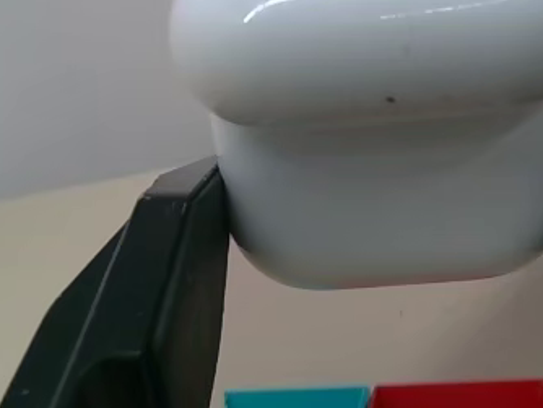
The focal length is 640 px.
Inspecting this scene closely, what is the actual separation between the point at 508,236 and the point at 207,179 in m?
0.043

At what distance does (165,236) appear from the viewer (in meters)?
0.075

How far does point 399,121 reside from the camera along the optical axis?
0.081 meters

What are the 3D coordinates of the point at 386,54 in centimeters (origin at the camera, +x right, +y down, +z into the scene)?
(1.3, -1.7, 7.1)

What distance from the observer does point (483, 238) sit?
8.9 cm

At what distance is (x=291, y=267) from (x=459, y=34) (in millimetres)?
42

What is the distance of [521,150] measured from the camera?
3.23 inches

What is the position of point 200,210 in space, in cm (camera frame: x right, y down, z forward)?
(-0.9, 0.1, 8.3)

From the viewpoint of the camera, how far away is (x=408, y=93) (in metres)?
0.074

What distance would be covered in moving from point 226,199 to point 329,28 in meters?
0.034

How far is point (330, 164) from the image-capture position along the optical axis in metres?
0.087

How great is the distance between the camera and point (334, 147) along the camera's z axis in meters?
0.085

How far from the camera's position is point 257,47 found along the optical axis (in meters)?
0.072

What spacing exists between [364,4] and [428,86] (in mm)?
12

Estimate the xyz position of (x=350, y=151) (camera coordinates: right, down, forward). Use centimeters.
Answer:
(1.1, -0.7, 8.5)

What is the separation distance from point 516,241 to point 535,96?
0.023 m

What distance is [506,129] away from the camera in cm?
8.1
